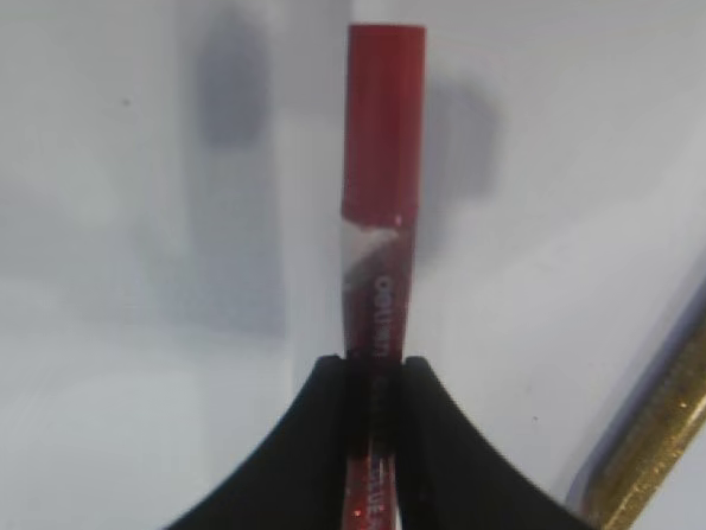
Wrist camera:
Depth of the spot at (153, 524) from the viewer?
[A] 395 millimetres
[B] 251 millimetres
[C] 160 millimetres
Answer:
[C]
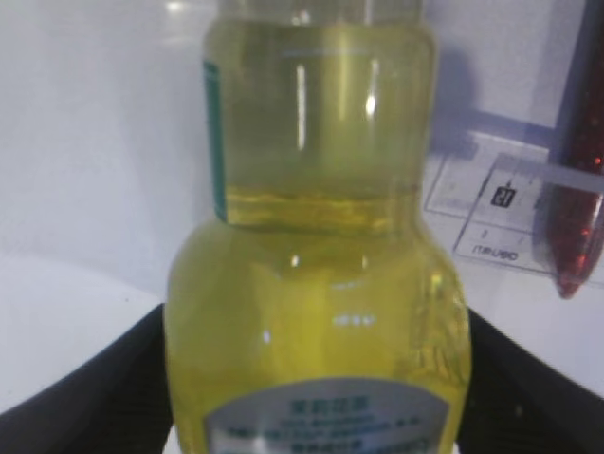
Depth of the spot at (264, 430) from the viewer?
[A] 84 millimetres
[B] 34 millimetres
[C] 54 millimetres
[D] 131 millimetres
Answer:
[A]
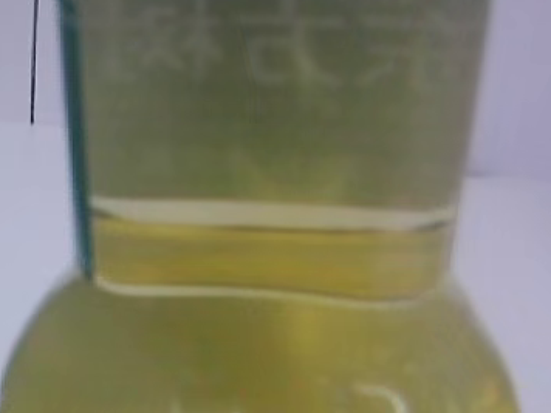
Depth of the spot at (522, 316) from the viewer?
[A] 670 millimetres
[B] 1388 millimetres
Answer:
[A]
